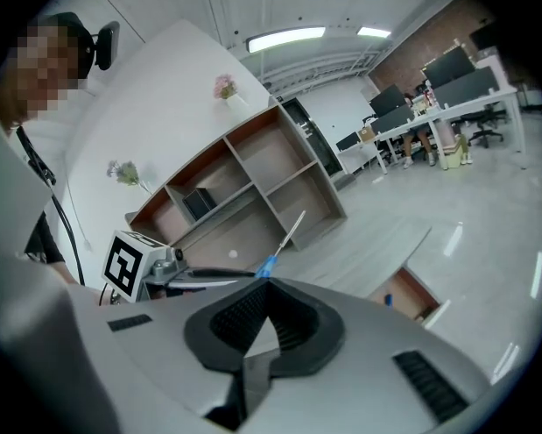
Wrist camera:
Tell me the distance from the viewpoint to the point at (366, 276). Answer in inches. 9.5 inches
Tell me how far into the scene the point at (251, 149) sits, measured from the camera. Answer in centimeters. 50.2 centimeters
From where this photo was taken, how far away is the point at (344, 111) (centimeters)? 225.9 centimeters
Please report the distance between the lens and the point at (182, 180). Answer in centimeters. 46.6 centimeters
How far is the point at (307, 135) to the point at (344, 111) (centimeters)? 109.9 centimeters
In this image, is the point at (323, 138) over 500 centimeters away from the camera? No
